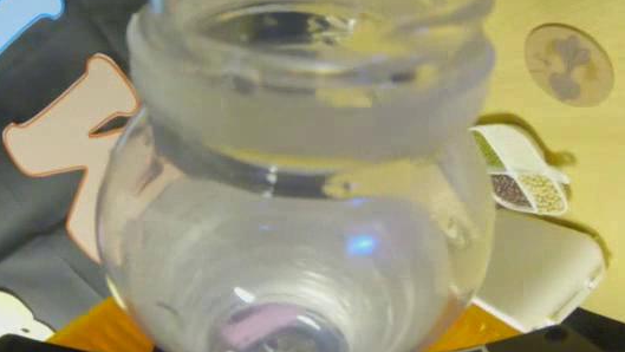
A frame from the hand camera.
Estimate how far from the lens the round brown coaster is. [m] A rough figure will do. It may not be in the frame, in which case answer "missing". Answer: 0.28
